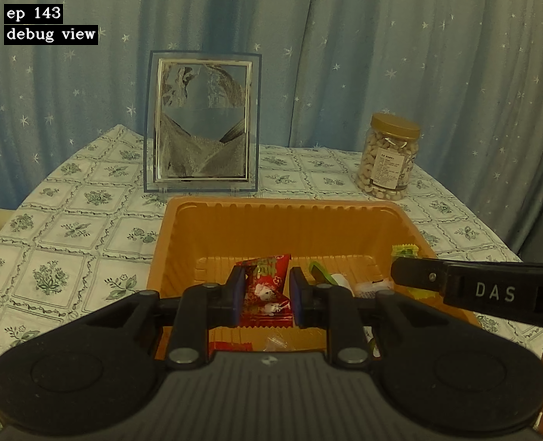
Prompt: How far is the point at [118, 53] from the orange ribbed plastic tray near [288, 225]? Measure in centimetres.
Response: Roughly 57.3 centimetres.

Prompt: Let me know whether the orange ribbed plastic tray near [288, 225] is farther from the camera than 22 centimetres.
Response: Yes.

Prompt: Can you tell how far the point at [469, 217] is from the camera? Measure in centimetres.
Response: The point at [469, 217] sits about 46.5 centimetres away.

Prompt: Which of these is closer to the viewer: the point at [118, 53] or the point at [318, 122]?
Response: It looks like the point at [118, 53] is nearer.

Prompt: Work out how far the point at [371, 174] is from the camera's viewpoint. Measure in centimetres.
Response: That's 48.9 centimetres.

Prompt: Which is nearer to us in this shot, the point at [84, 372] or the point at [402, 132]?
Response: The point at [84, 372] is the nearer one.

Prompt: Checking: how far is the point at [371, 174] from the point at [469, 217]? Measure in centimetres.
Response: approx 22.0 centimetres

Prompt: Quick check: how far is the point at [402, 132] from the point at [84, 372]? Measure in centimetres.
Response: roughly 50.0 centimetres

